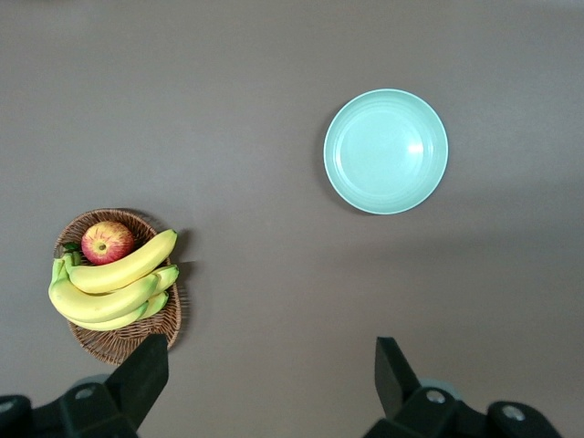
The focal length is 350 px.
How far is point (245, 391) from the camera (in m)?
0.642
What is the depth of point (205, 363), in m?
0.639
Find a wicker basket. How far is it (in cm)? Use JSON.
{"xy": [119, 343], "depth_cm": 62.9}
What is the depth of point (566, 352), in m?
0.613
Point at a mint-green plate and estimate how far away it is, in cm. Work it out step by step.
Pixel: (385, 151)
Endpoints: (341, 196), (430, 107)
Apparent size = sqrt((430 - 341)^2 + (196 - 107)^2) = 126 px
Physical size ≈ 19.9 cm
Distance from the camera = focal length * physical size / apparent size = 350 * 19.9 / 126 = 55.3 cm
